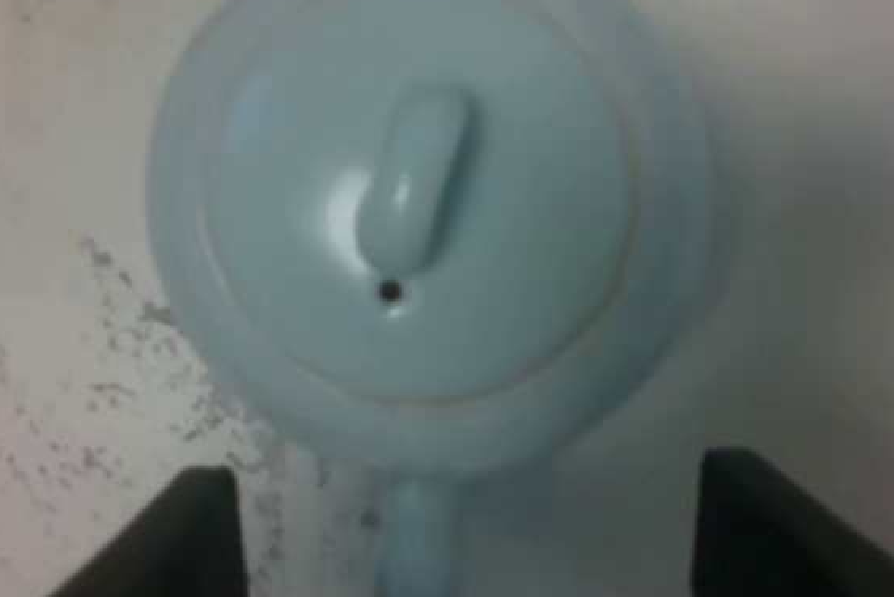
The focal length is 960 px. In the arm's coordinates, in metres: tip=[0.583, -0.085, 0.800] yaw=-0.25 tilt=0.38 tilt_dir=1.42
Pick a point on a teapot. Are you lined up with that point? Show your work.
Teapot: pixel (422, 183)
Where the gripper would land: (460, 507)
Offset right in the picture ≈ -0.004 m
Offset up in the picture ≈ 0.038 m
Picture right, in the arm's axes = (cos(yaw), sin(yaw)) = (cos(-0.25), sin(-0.25)) = (0.969, -0.247)
Picture up, in the arm's axes = (-sin(yaw), cos(yaw)) = (0.247, 0.969)
Move = offset right × picture right + offset up × picture up = -0.004 × (0.969, -0.247) + 0.038 × (0.247, 0.969) = (0.006, 0.038) m
New position = tip + move = (0.583, -0.085) + (0.006, 0.038) = (0.589, -0.047) m
Distance to move = √(0.006² + 0.038²) = 0.038 m
Lined up (within 0.02 m)? 0.038 ≥ 0.02, so no
